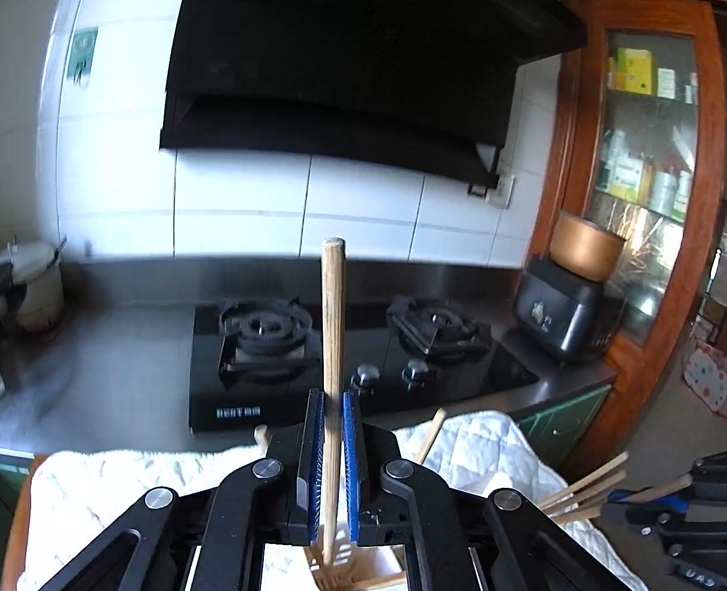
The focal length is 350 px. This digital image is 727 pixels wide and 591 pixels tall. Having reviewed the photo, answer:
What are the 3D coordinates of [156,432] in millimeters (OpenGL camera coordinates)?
(-306, -202, -426)

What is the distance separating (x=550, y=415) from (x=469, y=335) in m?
0.287

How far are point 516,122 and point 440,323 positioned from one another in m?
0.734

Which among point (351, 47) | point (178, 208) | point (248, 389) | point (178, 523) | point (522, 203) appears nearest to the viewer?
point (178, 523)

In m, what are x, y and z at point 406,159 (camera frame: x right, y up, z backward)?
(0.111, 0.342, -0.832)

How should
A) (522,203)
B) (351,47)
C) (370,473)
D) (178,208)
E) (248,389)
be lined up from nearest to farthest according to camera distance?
(370,473) → (248,389) → (351,47) → (178,208) → (522,203)

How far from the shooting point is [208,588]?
38 mm

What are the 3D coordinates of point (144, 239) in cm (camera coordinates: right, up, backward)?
(-53.3, 14.3, -73.0)

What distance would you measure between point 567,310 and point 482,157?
19.33 inches

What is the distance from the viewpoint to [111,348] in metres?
0.566

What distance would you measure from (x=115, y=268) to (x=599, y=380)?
1314mm

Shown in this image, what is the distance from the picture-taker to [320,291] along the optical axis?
3.093 ft

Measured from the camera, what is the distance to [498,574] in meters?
0.049

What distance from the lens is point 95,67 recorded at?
1.631 feet

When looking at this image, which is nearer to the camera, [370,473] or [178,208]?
[370,473]

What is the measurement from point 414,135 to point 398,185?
15.4 centimetres

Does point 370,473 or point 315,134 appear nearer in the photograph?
point 370,473

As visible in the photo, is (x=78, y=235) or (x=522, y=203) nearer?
(x=78, y=235)

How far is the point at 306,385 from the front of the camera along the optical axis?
604 millimetres

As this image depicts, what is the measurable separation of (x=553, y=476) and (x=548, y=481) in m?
0.013

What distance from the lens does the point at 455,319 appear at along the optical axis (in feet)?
2.813

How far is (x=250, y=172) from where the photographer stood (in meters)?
0.771

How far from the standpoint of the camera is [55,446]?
12.84 inches
